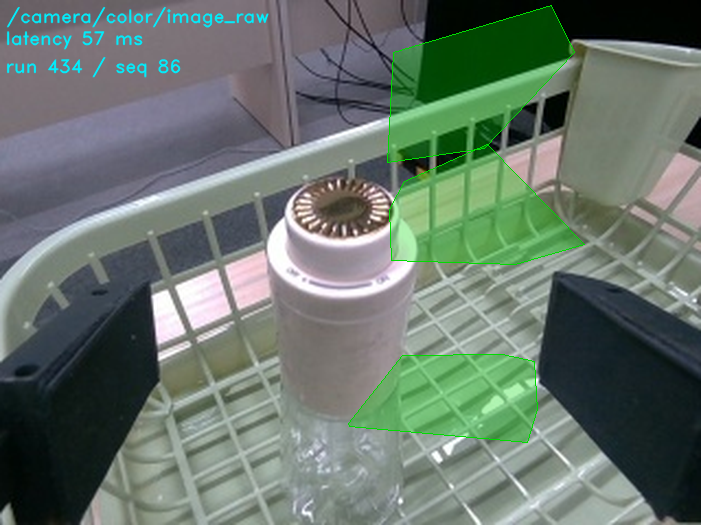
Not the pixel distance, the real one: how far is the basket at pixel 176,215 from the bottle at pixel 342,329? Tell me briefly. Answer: Estimated: 146 millimeters.
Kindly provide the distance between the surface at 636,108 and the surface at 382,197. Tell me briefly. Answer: Somewhere around 245 millimeters.
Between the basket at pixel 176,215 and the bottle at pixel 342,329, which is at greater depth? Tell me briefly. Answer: The basket sits farther back.
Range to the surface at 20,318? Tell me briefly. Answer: Maybe 190 millimeters.
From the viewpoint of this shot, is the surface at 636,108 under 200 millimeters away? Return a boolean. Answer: False
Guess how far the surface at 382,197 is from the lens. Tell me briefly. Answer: Estimated at 133 millimeters.
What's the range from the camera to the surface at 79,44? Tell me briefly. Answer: 1171 millimeters.
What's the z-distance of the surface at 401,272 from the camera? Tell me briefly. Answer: It's about 130 millimeters away.
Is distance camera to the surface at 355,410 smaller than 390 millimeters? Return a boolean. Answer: True
